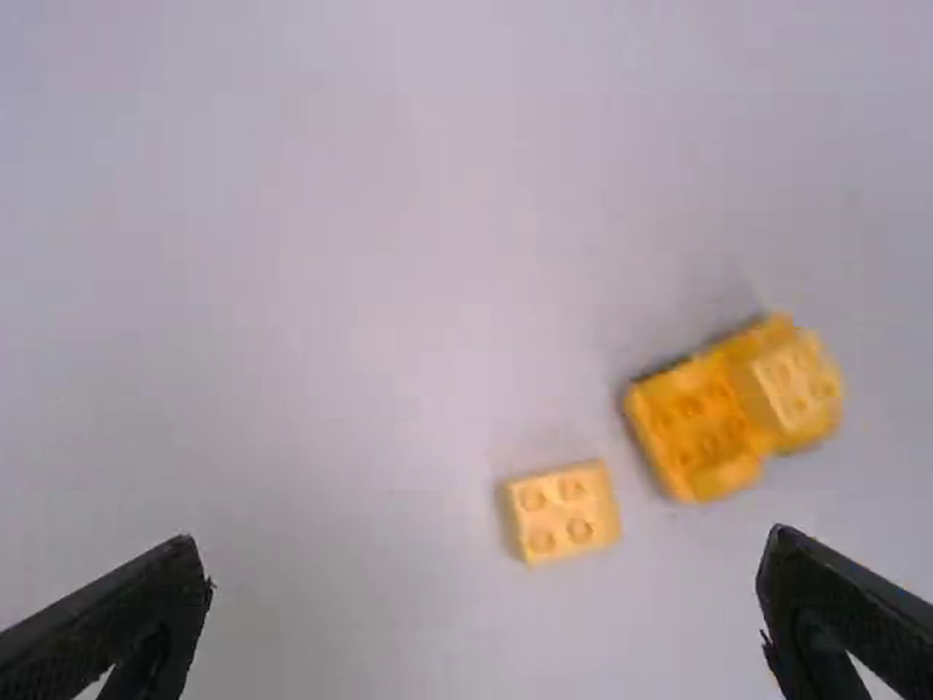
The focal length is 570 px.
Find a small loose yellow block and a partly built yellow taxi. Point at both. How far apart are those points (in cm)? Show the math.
Small loose yellow block: pixel (561, 511), depth ~ 22.4 cm
Partly built yellow taxi: pixel (700, 423), depth ~ 24.2 cm
Gap in the image plane ~ 7.0 cm
Depth gap = 24.2 - 22.4 = 1.8 cm
Straight-line distance = sqrt(gap in the image plane**2 + depth gap**2) = sqrt(7.0**2 + 1.8**2) = 7.2 cm
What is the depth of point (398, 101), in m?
0.266
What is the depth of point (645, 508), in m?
0.252
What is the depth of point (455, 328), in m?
0.249
